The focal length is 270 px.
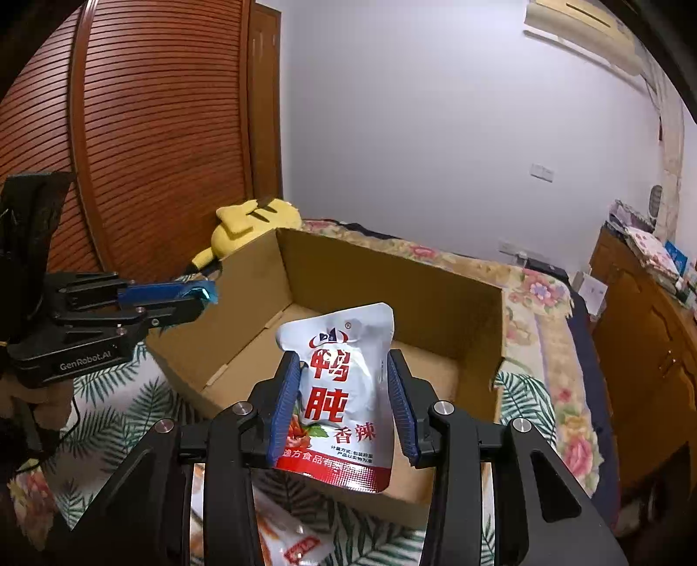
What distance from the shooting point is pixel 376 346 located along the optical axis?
13.6cm

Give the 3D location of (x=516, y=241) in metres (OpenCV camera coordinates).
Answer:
(1.238, -0.332, 1.592)

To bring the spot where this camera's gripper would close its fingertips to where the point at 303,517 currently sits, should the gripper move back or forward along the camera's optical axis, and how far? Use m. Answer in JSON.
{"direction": "forward", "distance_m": 0.044}

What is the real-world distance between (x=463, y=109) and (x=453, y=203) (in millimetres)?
670

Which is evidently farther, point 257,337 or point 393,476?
point 257,337

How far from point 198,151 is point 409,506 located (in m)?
1.060

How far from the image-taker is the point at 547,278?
36.88 inches

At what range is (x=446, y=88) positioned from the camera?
4.088 ft

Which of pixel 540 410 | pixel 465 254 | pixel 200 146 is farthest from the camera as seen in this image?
pixel 465 254

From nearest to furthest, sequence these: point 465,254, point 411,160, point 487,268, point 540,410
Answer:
point 540,410, point 487,268, point 411,160, point 465,254

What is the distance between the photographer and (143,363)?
0.296m

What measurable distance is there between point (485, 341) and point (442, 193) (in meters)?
1.679

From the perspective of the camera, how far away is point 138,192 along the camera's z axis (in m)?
0.613

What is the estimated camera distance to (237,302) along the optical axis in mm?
321

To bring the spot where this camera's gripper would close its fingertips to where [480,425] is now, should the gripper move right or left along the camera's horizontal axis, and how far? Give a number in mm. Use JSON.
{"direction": "right", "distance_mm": 43}

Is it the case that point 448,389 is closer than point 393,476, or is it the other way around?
point 393,476

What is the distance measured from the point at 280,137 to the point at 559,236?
2.248m

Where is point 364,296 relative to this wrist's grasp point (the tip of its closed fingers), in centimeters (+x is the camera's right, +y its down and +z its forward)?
(2.9, -2.7, 21.7)

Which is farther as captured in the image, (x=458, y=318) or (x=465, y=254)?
(x=465, y=254)

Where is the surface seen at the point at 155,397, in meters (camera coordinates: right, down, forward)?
(-0.233, 0.137, 0.258)

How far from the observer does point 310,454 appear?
0.096 meters

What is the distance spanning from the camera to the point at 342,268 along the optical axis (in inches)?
13.53

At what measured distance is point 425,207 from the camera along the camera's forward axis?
1.772 meters

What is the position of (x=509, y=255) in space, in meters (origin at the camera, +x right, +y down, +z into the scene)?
(1.221, -0.243, 1.665)

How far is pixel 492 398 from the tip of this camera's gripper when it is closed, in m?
0.117

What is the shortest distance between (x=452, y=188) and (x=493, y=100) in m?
0.700

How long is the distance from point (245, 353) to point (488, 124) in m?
1.800
